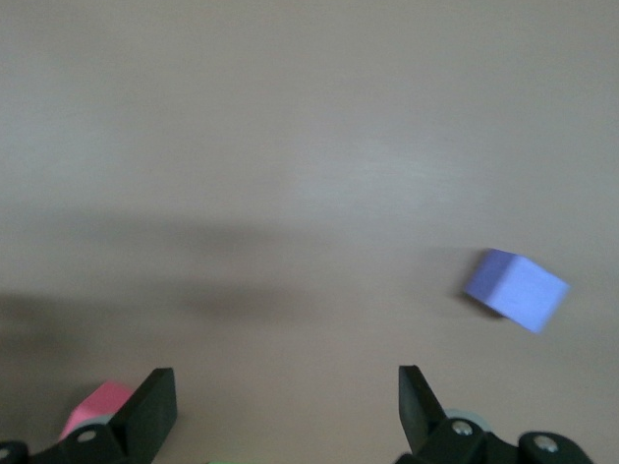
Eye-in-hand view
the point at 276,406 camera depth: 17 inches.
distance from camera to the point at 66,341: 17 inches.
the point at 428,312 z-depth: 17 inches.
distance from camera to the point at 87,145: 16 inches.
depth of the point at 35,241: 16 inches.
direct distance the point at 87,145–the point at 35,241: 5 inches.
